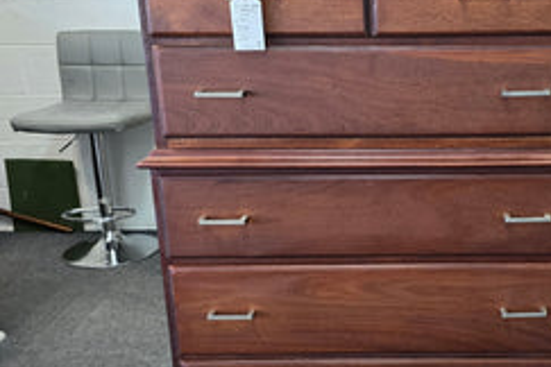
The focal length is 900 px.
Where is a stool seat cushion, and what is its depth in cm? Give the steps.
Location: (82, 116)
Edge pixels: (12, 121), (148, 112)
Apparent span = sqrt((148 - 12)^2 + (121 - 112)^2) = 136 px
Real span ≈ 43.0 cm
Depth = focal length * real span / apparent span = 900 * 43.0 / 136 = 284.6 cm
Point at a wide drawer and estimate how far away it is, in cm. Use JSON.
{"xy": [375, 91], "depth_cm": 158.2}
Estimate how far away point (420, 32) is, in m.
1.561
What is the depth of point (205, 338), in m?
1.693
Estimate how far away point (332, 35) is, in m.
1.565
